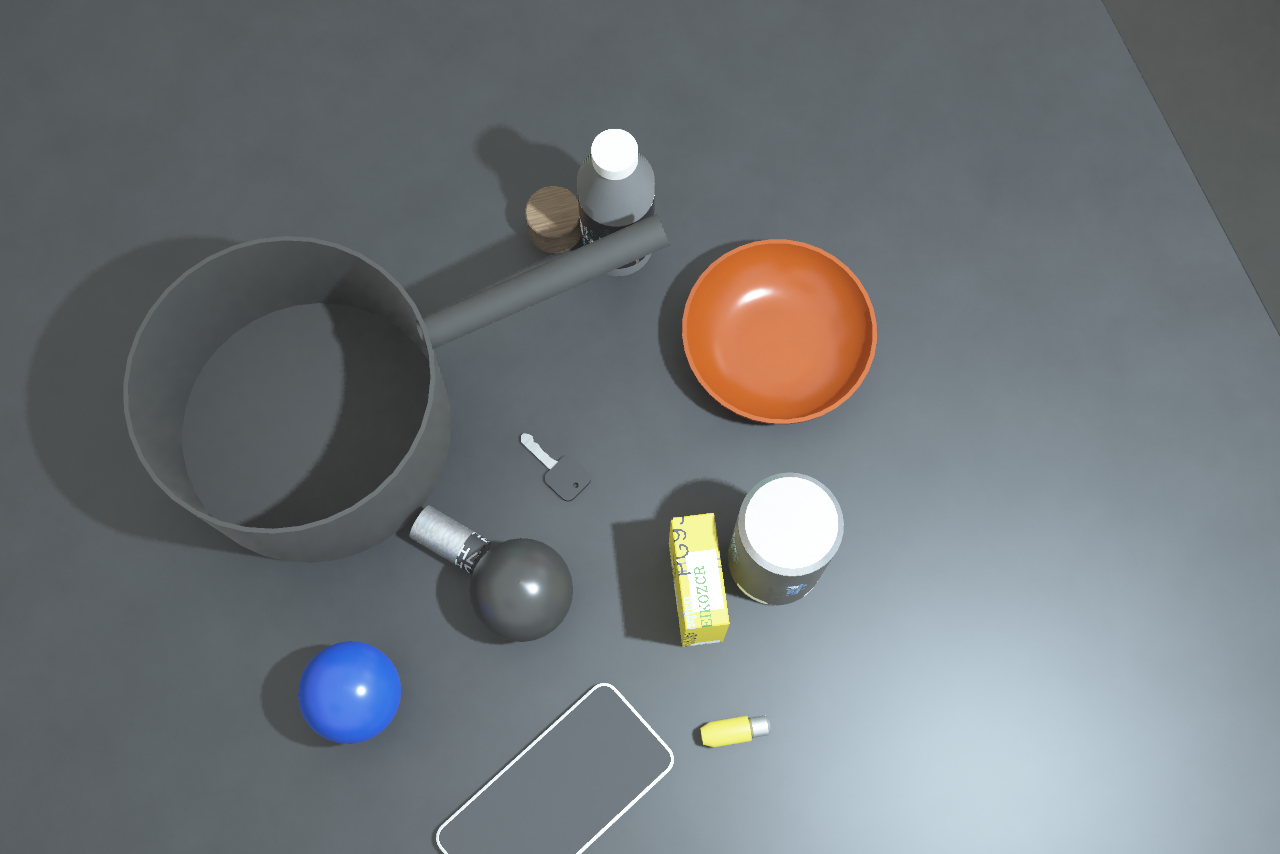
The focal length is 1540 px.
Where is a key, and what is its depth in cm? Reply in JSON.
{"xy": [560, 471], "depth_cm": 108.8}
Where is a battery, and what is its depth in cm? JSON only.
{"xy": [449, 538], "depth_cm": 105.2}
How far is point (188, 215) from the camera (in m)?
1.14
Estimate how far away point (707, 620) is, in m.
0.98
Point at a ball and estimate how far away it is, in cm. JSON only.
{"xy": [349, 692], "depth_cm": 98.4}
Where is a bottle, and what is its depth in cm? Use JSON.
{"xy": [614, 190], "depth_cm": 100.9}
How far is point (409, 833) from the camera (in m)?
1.02
